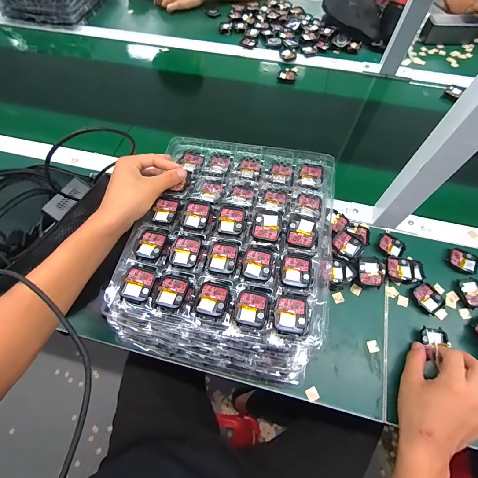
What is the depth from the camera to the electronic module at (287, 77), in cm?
68.3
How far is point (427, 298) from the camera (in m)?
0.423
